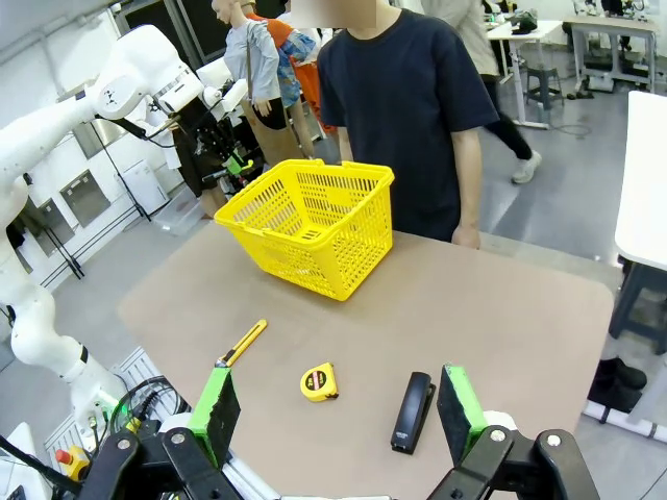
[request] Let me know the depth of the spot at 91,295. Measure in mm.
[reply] 3006
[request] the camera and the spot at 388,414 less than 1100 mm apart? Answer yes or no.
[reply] Yes
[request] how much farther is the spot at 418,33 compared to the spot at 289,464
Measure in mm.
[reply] 149
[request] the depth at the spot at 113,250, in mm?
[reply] 3584
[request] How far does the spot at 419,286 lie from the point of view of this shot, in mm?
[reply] 730
